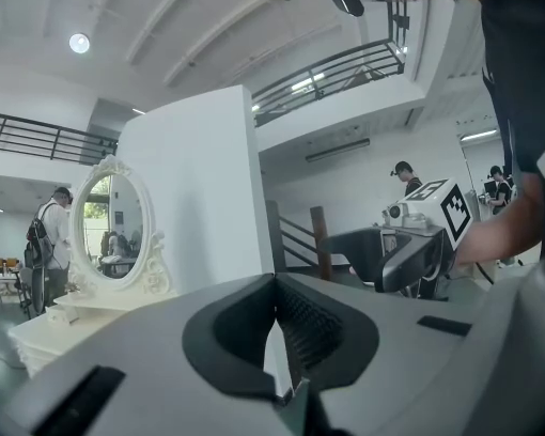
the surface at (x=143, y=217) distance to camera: 0.7 m.
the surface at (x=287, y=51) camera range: 2.9 m.
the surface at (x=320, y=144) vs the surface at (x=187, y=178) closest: The surface at (x=187, y=178).
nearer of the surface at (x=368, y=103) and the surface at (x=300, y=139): The surface at (x=368, y=103).
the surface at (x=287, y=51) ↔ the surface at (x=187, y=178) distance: 4.5 m.
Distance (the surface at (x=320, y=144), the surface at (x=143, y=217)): 3.0 m.
